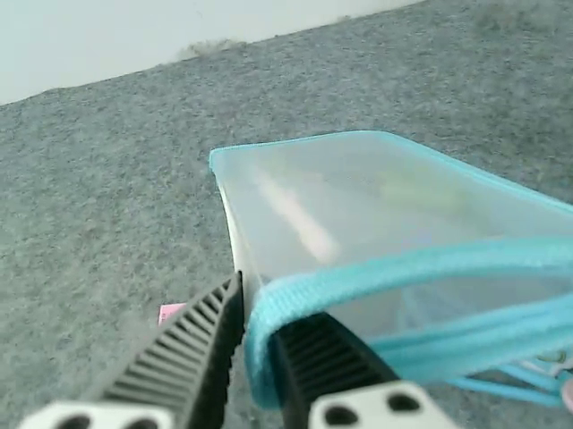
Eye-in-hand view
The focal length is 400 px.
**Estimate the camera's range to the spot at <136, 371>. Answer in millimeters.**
about 84mm

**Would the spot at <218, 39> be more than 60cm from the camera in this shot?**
no

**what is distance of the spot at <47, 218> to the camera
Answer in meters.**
about 0.272m

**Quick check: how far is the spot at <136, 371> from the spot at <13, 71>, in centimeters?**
about 40.3cm

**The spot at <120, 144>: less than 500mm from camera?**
yes

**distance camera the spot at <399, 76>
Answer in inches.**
about 12.0in

